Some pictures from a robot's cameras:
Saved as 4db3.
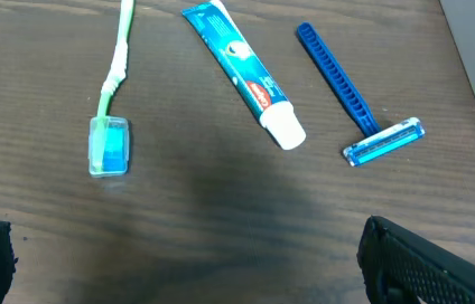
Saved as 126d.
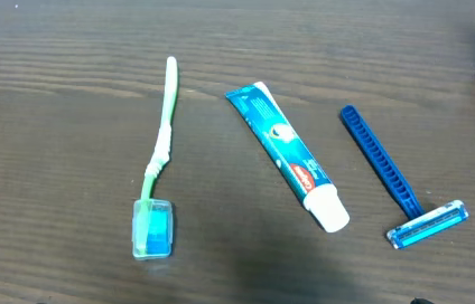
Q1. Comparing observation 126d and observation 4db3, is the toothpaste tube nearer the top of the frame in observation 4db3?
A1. yes

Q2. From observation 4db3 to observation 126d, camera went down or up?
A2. up

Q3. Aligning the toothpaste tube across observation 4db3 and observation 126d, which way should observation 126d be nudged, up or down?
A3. up

